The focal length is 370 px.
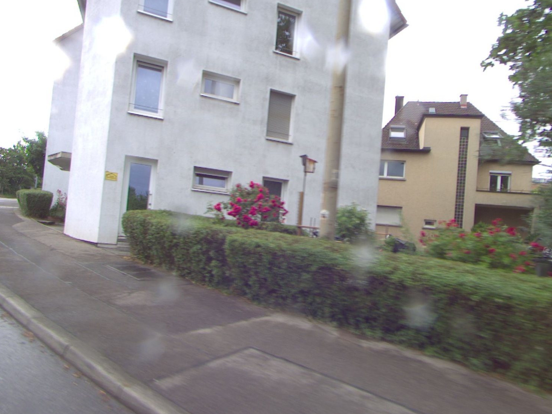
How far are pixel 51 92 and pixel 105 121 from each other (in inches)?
594

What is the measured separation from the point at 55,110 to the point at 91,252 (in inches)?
673

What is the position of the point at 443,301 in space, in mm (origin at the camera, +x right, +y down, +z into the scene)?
(1829, 995, 3945)

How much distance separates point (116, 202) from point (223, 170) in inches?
121

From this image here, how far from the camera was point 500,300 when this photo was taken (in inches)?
140

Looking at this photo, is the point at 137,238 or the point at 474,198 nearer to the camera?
the point at 137,238

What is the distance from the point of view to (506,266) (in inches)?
212

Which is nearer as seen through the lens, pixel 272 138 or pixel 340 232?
pixel 340 232

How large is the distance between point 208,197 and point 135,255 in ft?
10.2

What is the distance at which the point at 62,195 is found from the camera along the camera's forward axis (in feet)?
73.5

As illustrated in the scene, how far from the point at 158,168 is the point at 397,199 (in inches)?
702

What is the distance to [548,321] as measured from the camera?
3.37m

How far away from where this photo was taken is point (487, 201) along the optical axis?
75.7ft

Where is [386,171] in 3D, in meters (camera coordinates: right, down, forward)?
(7.50, -2.31, 24.99)

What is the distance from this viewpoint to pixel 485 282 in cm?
376

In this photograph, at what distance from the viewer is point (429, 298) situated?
3.98m

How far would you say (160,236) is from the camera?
7.55 metres

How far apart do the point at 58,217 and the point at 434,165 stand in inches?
849

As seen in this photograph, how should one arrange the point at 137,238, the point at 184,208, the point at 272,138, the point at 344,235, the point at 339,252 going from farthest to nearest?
1. the point at 272,138
2. the point at 184,208
3. the point at 137,238
4. the point at 344,235
5. the point at 339,252

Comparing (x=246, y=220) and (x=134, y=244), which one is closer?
(x=246, y=220)

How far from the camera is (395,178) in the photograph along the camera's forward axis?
2479 centimetres

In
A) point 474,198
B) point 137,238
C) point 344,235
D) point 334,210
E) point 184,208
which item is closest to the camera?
point 334,210

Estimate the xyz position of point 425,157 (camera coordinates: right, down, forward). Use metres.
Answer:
(9.90, -3.14, 24.22)
